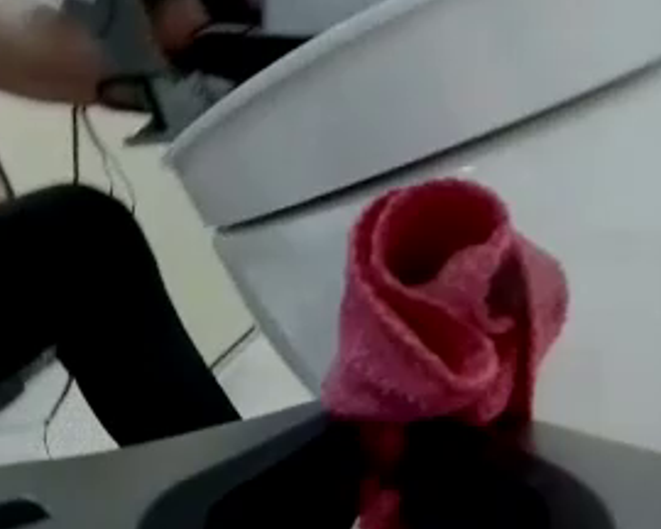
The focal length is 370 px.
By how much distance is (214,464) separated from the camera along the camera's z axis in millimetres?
69

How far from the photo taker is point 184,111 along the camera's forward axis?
18.0cm

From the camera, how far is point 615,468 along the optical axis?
54 millimetres

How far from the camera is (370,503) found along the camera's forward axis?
104 mm

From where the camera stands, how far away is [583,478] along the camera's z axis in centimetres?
5.4

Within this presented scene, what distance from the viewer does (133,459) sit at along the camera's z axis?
0.223ft

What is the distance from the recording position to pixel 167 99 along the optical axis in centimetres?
17.6

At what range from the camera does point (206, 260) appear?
1049 millimetres
